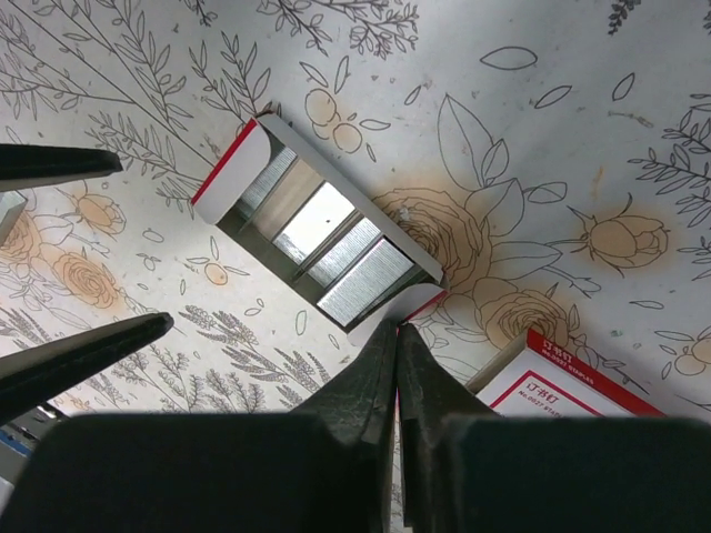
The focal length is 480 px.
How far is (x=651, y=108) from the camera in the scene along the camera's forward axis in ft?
0.334

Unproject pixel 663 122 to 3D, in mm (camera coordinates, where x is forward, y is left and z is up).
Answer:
(102, -70, 33)

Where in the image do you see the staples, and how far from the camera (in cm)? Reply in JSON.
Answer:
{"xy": [338, 251], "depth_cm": 14.6}

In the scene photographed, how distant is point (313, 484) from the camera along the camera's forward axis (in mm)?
33

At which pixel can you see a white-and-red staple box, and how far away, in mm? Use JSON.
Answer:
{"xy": [563, 391], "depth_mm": 139}

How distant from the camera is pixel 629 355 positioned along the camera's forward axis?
0.138 metres

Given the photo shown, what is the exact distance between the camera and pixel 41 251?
20.3 centimetres

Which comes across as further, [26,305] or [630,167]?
[26,305]

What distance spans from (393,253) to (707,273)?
8.3cm

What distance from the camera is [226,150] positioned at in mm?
147

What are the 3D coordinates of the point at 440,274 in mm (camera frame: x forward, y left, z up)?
(139, -25, -2)

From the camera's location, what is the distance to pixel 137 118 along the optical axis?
15.1cm

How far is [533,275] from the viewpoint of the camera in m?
0.134

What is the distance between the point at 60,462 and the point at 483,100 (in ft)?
0.357

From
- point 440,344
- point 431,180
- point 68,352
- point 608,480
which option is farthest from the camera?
point 440,344

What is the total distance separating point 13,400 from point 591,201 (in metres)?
0.135

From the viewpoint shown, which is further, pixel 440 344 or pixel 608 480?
pixel 440 344

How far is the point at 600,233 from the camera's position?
121 millimetres

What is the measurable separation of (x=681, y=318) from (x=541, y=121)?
0.227ft

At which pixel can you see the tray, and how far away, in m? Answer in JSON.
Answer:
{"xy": [222, 184], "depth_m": 0.140}
